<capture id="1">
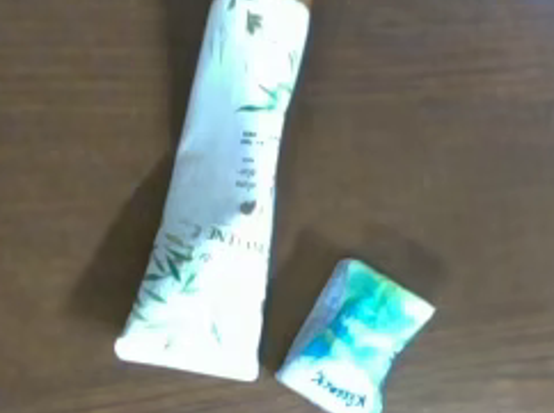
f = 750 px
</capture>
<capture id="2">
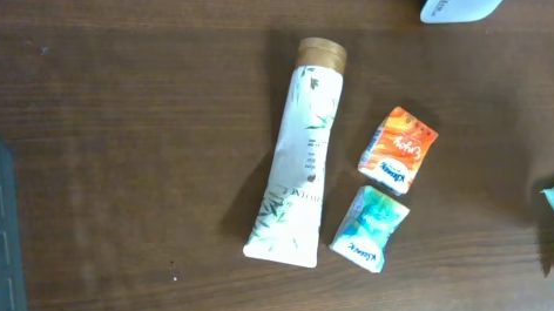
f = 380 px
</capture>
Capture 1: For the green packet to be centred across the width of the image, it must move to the left.
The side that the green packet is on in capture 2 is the right.
